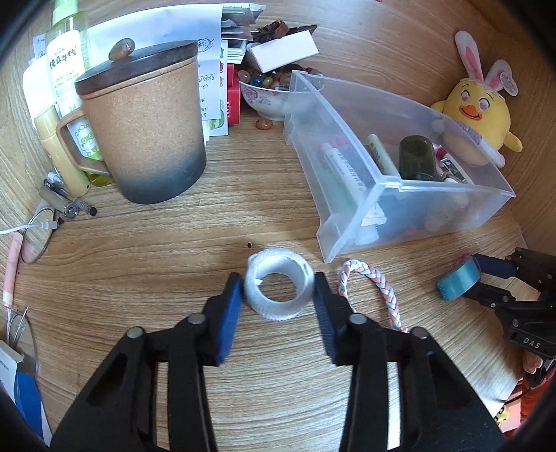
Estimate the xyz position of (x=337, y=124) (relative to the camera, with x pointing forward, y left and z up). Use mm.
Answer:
(106, -33, 56)

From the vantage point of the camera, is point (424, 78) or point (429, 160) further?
point (424, 78)

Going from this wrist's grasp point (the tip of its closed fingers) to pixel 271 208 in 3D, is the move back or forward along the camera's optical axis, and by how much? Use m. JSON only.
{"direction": "forward", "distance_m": 0.035}

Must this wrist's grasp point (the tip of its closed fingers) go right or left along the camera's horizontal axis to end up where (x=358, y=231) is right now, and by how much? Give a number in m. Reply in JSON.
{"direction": "right", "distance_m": 0.045}

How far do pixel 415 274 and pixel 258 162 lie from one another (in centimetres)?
17.1

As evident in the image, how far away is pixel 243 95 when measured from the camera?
0.216m

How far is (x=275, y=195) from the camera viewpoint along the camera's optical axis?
0.174 m

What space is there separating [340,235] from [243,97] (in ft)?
0.682

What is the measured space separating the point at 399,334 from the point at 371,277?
0.070m

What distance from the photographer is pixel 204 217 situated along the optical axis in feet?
0.502

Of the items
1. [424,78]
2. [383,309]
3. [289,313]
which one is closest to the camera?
[289,313]

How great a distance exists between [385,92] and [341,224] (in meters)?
0.188

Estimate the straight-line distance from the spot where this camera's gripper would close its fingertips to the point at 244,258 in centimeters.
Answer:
2.7

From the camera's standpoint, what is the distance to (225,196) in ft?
0.547

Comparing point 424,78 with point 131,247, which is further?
point 424,78

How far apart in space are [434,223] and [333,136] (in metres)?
0.108

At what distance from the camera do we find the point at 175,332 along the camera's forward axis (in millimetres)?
66

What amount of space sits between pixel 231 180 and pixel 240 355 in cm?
13.6

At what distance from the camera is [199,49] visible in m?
0.125

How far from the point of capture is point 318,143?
14.0 centimetres

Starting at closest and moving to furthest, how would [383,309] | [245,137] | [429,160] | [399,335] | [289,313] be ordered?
[399,335], [289,313], [383,309], [429,160], [245,137]

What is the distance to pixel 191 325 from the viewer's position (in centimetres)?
7.1

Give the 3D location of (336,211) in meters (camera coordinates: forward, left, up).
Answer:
(0.123, -0.035, 0.008)

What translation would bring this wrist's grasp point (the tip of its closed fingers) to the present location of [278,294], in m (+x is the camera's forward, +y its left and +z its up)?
(-0.003, 0.000, -0.008)

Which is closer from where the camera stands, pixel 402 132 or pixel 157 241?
pixel 157 241

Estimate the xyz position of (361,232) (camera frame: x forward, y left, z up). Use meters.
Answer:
(0.118, -0.048, -0.004)

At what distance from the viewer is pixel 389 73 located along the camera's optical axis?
26.1 centimetres
